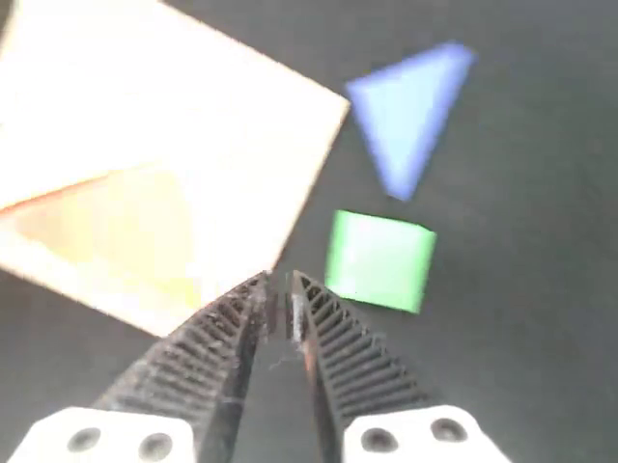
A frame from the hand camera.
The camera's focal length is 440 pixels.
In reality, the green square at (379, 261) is 0.046 metres wide.
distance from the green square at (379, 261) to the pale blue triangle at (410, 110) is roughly 0.063 metres
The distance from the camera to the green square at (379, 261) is 0.184 metres.
